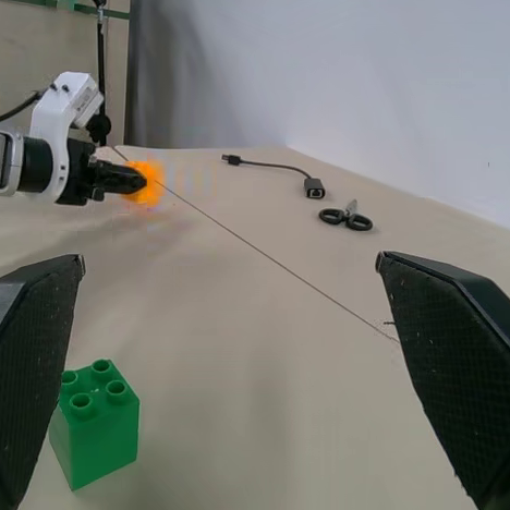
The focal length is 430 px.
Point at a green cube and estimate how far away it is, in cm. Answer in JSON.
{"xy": [94, 422], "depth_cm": 17.5}
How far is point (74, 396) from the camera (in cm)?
17.9
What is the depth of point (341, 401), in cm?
25.1
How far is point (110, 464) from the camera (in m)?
0.193
